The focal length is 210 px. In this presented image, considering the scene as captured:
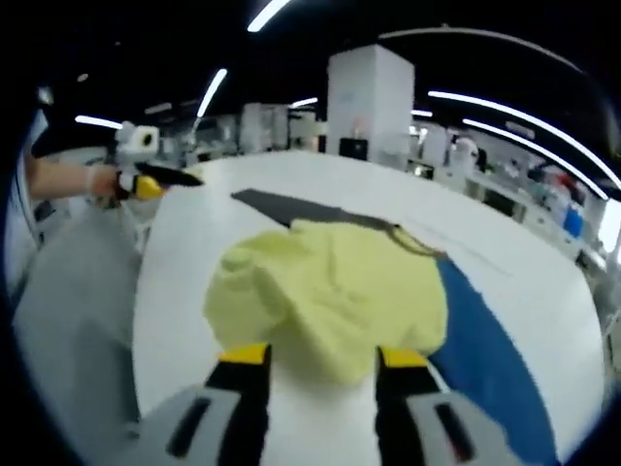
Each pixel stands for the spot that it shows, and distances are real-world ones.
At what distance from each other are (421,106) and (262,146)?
4.612m

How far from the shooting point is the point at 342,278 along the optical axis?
0.248 m

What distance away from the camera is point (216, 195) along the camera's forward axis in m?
0.559

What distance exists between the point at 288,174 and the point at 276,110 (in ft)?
17.724

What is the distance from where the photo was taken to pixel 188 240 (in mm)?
334

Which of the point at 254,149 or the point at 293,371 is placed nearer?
the point at 293,371

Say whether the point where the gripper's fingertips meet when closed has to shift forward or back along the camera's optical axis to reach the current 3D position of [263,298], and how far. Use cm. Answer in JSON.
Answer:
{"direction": "forward", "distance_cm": 4.5}

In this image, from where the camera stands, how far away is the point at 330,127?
110.66 inches

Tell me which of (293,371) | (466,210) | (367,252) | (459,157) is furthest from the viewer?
(459,157)

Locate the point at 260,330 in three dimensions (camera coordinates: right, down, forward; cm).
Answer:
(-5.5, 7.5, 17.5)

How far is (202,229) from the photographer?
369mm

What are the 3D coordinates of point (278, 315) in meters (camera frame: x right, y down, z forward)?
(-0.034, 0.056, 0.165)

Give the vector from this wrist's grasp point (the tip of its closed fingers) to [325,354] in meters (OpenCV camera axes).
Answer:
(-0.007, 0.017, 0.001)

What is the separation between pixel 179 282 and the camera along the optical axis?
0.235m

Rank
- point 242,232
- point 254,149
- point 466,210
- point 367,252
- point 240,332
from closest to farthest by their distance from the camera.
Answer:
point 240,332, point 367,252, point 242,232, point 466,210, point 254,149

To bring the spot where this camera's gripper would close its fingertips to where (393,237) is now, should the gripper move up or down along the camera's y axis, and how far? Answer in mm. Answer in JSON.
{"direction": "up", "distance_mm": 78}

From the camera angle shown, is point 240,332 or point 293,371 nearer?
point 293,371

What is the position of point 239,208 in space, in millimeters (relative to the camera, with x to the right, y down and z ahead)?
(-197, -103, 467)

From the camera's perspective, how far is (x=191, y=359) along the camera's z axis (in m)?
0.148

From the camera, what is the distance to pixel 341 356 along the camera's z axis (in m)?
0.132

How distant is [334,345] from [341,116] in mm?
3220

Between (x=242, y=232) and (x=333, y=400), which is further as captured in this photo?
(x=242, y=232)

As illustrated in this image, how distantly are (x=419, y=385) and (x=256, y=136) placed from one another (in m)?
6.019

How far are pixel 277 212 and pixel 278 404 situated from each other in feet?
1.261

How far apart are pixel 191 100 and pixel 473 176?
6.073 metres

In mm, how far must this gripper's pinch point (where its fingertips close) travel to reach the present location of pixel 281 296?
54

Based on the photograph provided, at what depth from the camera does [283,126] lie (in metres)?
5.003
